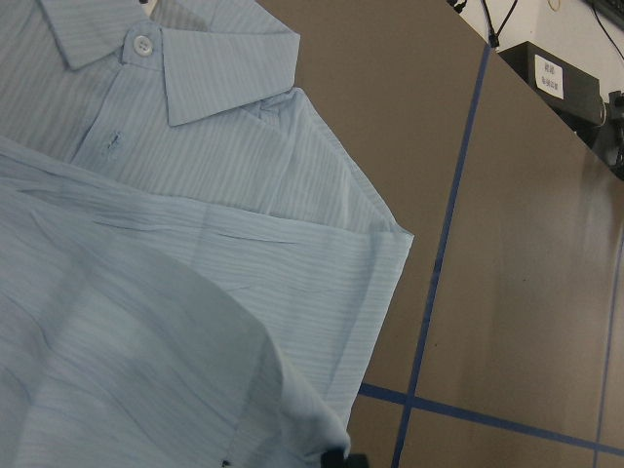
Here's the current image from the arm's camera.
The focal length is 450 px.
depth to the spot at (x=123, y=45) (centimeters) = 28.6
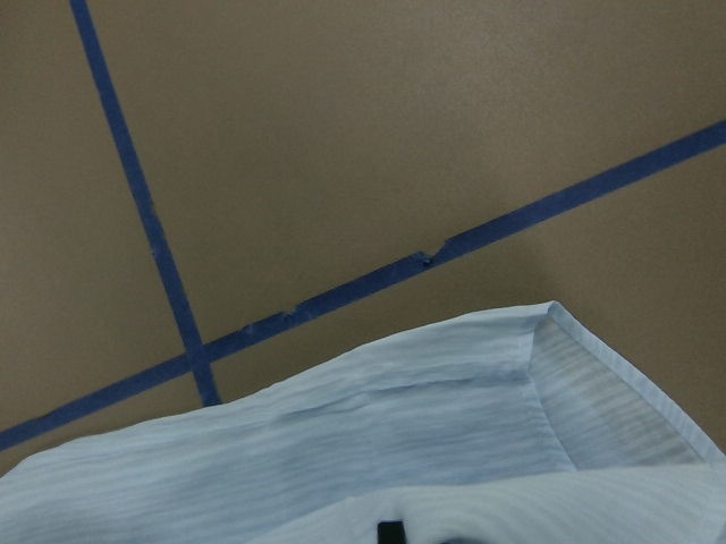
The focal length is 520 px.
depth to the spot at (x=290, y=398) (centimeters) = 24.6
